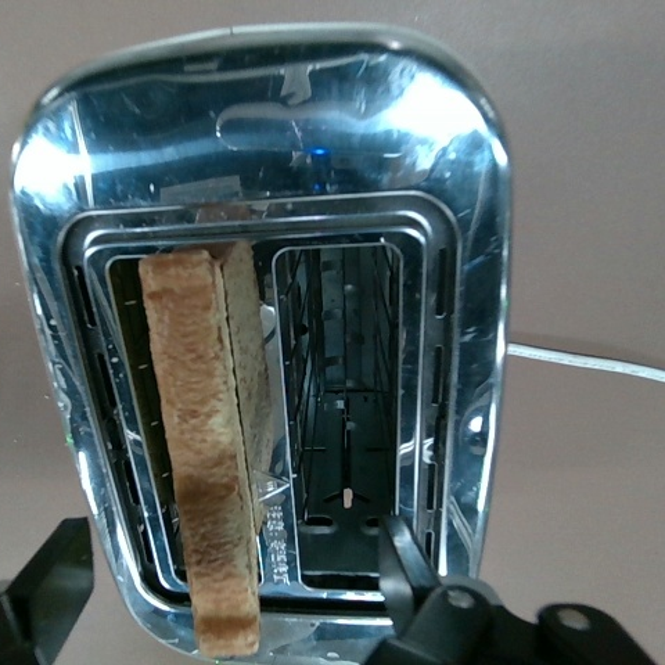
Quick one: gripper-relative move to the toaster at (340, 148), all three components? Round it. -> right: 1 in; up: 4 in; back: 0 in
